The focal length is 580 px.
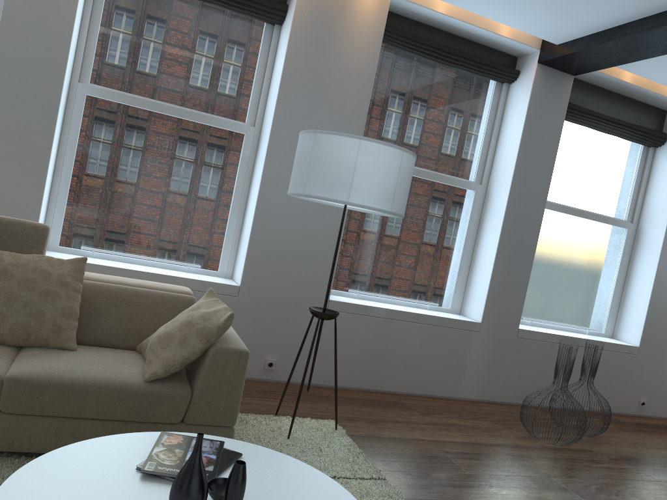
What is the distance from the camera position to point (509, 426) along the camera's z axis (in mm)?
4417

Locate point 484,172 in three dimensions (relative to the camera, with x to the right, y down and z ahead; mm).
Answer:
(1342, -693, 5142)

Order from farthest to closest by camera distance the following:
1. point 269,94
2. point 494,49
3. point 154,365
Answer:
point 494,49, point 269,94, point 154,365

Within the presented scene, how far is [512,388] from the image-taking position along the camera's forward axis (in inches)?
200

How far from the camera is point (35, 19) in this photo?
3.53 meters

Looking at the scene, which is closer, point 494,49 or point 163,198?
point 163,198

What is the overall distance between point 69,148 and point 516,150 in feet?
11.4

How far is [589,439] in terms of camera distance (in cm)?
448

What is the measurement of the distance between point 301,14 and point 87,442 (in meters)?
3.24

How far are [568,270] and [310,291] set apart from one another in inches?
108

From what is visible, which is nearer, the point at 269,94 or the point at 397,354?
the point at 269,94

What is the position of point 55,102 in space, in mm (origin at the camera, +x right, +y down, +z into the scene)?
(-1742, -923, 3614)

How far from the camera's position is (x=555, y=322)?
559cm

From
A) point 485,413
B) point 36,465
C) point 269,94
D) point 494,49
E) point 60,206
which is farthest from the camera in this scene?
point 494,49

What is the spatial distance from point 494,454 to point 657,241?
3109 mm

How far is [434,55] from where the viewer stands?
4.75 meters

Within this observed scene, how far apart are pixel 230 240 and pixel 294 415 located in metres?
1.64

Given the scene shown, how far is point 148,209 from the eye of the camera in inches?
165

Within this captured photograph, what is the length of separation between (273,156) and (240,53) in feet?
2.88

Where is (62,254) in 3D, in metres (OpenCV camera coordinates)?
(-1.85, 0.03, 3.93)

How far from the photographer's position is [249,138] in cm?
438

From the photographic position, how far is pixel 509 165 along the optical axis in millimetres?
4909

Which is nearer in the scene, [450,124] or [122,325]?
[122,325]
